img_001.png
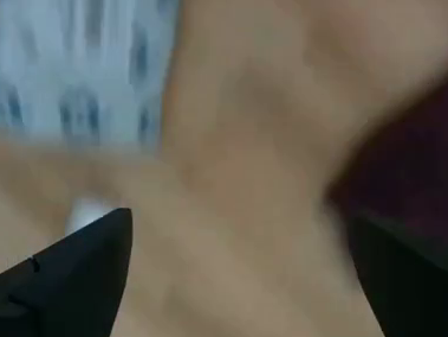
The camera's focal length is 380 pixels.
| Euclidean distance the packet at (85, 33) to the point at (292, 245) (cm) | 19.6 |
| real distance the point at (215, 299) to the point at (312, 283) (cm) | 7.3 |
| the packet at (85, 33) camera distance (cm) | 22.4 |
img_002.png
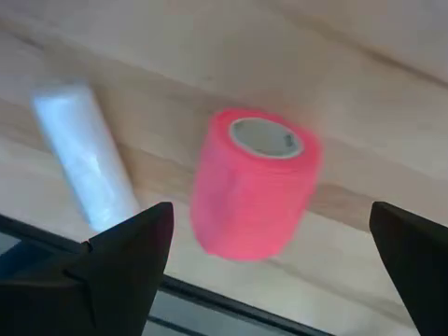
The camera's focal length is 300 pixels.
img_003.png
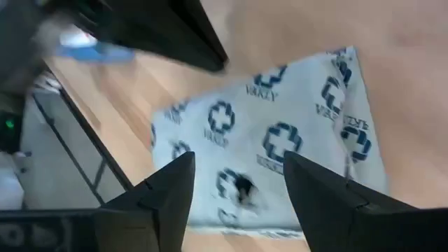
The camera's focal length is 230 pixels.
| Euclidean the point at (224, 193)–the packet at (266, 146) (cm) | 6.4 |
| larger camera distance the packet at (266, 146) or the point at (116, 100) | point at (116, 100) |
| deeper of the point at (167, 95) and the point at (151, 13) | point at (167, 95) |
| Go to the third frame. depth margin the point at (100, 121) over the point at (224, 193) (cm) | 10.5 |
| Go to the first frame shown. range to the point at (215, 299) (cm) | 28.7 |
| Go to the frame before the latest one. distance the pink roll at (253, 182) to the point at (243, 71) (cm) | 5.0 |
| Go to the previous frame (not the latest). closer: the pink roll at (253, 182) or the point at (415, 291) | point at (415, 291) |
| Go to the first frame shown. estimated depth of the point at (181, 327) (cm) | 29.2 |
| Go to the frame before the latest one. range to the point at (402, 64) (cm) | 10.9 |
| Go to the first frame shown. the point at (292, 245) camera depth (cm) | 27.9 |
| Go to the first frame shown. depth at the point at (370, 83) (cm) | 26.2 |
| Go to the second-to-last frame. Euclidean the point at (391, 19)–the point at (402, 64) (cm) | 1.7 |
